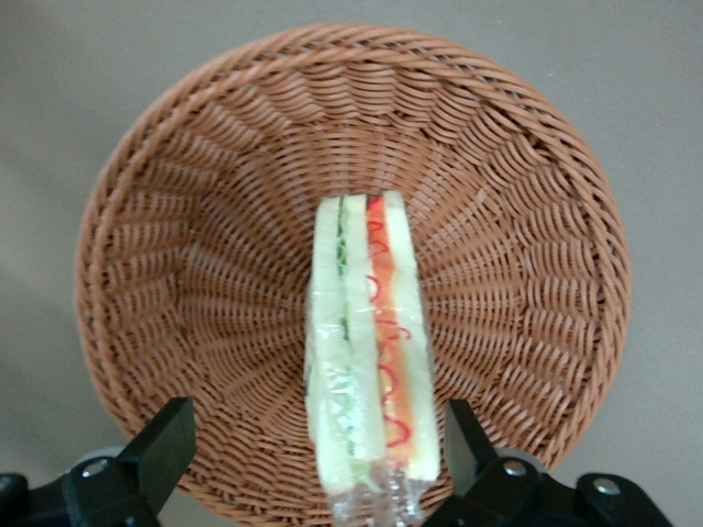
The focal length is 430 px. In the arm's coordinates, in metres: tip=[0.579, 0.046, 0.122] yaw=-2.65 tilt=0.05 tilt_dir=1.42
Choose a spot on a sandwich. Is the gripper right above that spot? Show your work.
Sandwich: pixel (367, 342)
Going straight down, the gripper lands at: (325, 390)
Gap right in the image ≈ 0.018 m
Gap up in the image ≈ 0.014 m
Image right, in the arm's axes = (cos(yaw), sin(yaw)) = (cos(-2.65), sin(-2.65)) = (-0.882, -0.472)
Image up, in the arm's axes = (-sin(yaw), cos(yaw)) = (0.472, -0.882)
Move = gap right · image right + gap up · image up = 0.018 · (-0.882, -0.472) + 0.014 · (0.472, -0.882) = (-0.009, -0.021) m
Goal = tip + move = (0.579, 0.046) + (-0.009, -0.021) = (0.570, 0.025) m
Distance to move = √((-0.009)² + (-0.021)²) = 0.023 m
Lined up (within 0.02 m)? 0.023 ≥ 0.02, so no
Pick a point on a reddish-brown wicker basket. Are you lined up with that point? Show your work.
Reddish-brown wicker basket: pixel (198, 220)
Going straight down, the gripper lands at: (325, 390)
Gap right in the image ≈ -0.085 m
Gap up in the image ≈ 0.061 m
Image right, in the arm's axes = (cos(yaw), sin(yaw)) = (cos(-2.65), sin(-2.65)) = (-0.882, -0.472)
Image up, in the arm's axes = (-sin(yaw), cos(yaw)) = (0.472, -0.882)
Move = gap right · image right + gap up · image up = -0.085 · (-0.882, -0.472) + 0.061 · (0.472, -0.882) = (0.104, -0.014) m
Goal = tip + move = (0.579, 0.046) + (0.104, -0.014) = (0.683, 0.032) m
Distance to move = √(0.104² + (-0.014)²) = 0.105 m
Lined up (within 0.02 m)? 0.105 ≥ 0.02, so no
